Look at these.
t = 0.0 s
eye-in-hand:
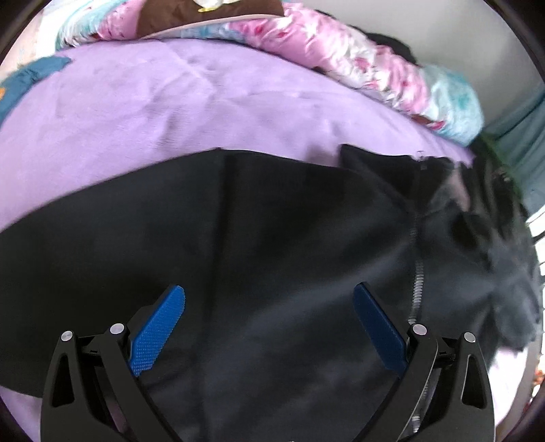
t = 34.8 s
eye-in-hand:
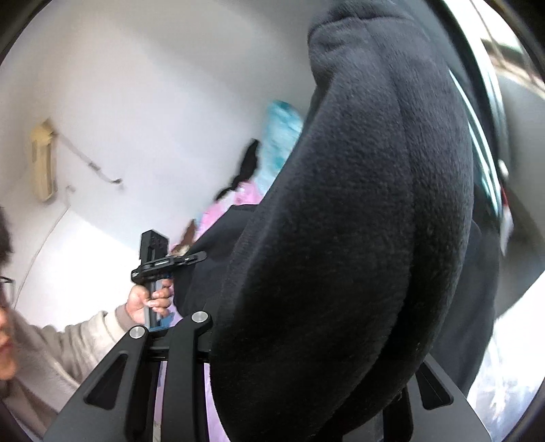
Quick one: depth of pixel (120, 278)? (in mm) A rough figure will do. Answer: 1621 millimeters
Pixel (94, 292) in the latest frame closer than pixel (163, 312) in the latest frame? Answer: no
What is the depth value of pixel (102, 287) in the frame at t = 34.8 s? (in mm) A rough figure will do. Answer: 1441 millimeters
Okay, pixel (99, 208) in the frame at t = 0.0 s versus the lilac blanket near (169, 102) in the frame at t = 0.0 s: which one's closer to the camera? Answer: pixel (99, 208) in the frame at t = 0.0 s
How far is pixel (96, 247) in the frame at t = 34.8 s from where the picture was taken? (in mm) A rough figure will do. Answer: 1543 millimeters
